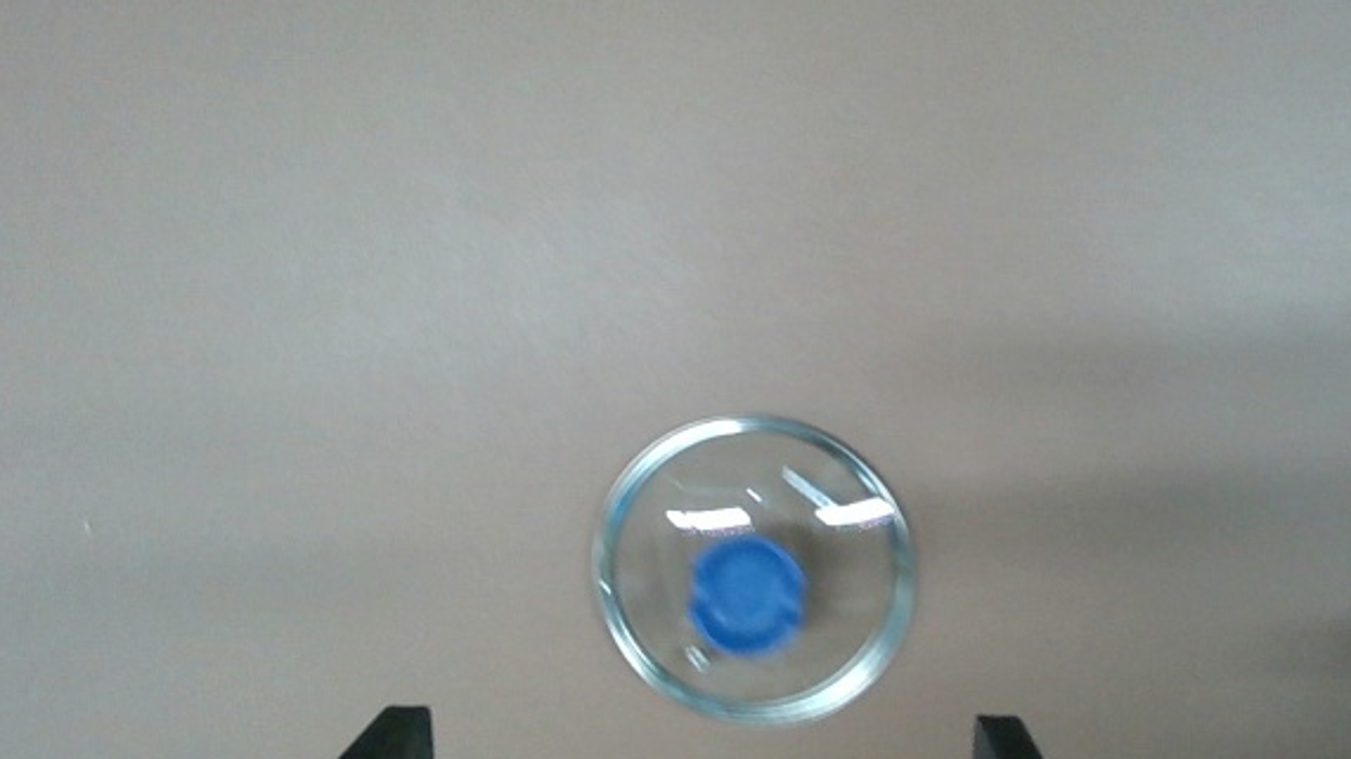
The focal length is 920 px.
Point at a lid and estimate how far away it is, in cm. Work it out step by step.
Position in the image: (751, 597)
Edges: (747, 535), (747, 656)
Span in pixels = 656 - 535 = 121 px
Actual span ~ 6.0 cm
Depth = focal length * actual span / span in pixels = 920 * 6.0 / 121 = 45.6 cm
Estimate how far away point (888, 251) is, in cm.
48.6
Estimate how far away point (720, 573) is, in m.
0.455
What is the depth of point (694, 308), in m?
0.496
